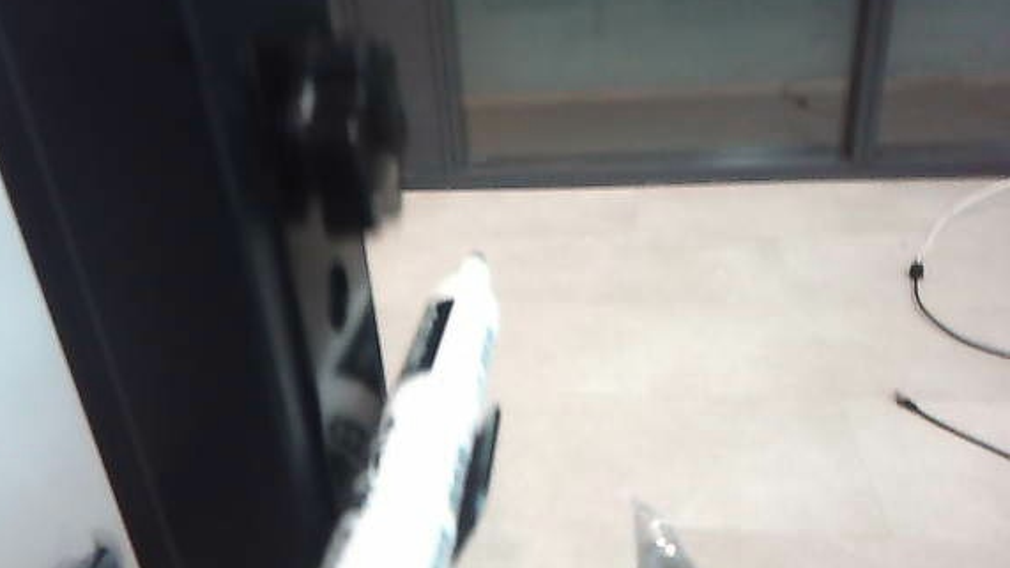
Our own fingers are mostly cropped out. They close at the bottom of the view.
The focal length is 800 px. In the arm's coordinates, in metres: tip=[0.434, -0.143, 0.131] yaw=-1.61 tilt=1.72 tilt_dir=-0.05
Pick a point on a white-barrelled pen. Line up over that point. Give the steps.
White-barrelled pen: at (420, 475)
Going straight down, the gripper lands at: (379, 556)
Offset right in the picture ≈ 0.005 m
Offset up in the picture ≈ 0.011 m
Picture right, in the arm's axes = (cos(yaw), sin(yaw)) = (cos(-1.61), sin(-1.61)) = (-0.039, -0.999)
Picture up, in the arm's axes = (-sin(yaw), cos(yaw)) = (0.999, -0.039)
Move = offset right × picture right + offset up × picture up = 0.005 × (-0.039, -0.999) + 0.011 × (0.999, -0.039) = (0.011, -0.005) m
New position = tip + move = (0.434, -0.143) + (0.011, -0.005) = (0.445, -0.148) m
Length of the move = √(0.011² + (-0.005)²) = 0.012 m
Lined up before the move (within 0.02 m)? 0.012 < 0.02, so yes
